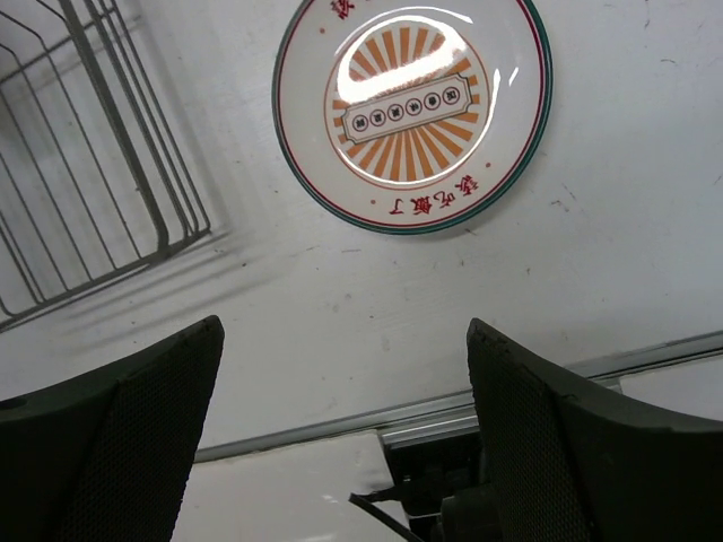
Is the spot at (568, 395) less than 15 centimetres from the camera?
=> Yep.
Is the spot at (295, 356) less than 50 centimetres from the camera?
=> Yep.
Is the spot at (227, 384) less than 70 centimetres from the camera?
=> Yep.
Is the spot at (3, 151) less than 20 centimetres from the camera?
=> Nope.
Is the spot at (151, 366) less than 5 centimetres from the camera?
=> Nope.
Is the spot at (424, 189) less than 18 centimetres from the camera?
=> Nope.
